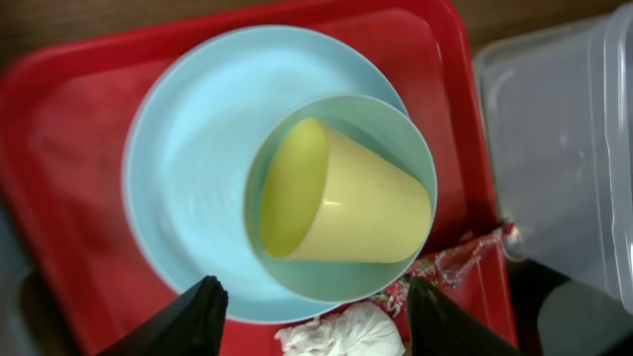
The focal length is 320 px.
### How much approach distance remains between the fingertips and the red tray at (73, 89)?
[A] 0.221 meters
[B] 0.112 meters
[B] 0.112 meters

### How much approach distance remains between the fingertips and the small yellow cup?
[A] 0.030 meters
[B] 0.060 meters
[B] 0.060 meters

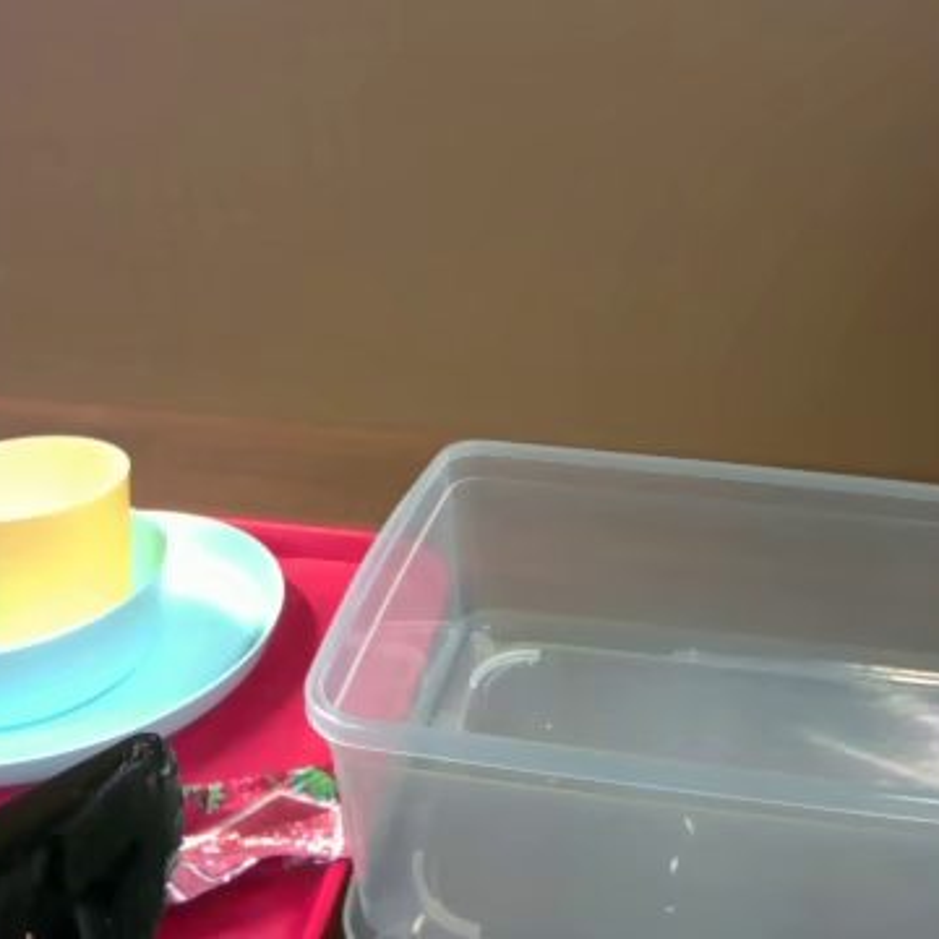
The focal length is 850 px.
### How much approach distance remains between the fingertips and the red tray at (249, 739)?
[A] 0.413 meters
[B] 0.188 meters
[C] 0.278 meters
[B] 0.188 meters

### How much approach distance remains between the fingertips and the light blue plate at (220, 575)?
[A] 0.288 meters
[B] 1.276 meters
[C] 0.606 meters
[A] 0.288 meters

